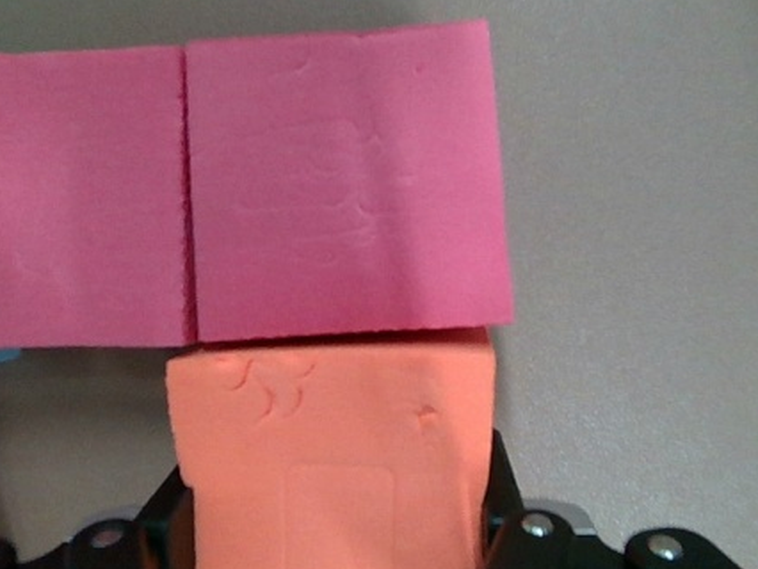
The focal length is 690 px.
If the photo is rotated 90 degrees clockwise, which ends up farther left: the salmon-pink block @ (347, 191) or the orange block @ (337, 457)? the orange block
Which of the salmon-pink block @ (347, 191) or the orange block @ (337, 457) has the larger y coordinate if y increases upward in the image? the salmon-pink block
